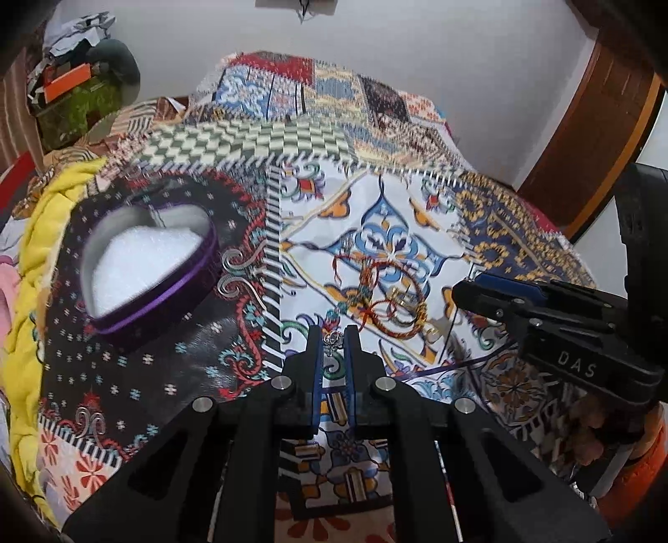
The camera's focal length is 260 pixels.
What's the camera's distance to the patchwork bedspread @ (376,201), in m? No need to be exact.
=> 0.23
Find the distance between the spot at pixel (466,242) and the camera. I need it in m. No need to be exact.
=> 0.25
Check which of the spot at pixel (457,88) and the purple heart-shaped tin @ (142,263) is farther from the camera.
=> spot at pixel (457,88)
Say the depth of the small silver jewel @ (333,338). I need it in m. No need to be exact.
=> 0.15
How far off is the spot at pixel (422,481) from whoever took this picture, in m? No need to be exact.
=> 0.04
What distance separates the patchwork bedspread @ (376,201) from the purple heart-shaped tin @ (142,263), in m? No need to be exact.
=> 0.20
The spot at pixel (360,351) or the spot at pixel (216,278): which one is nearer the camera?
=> spot at pixel (360,351)
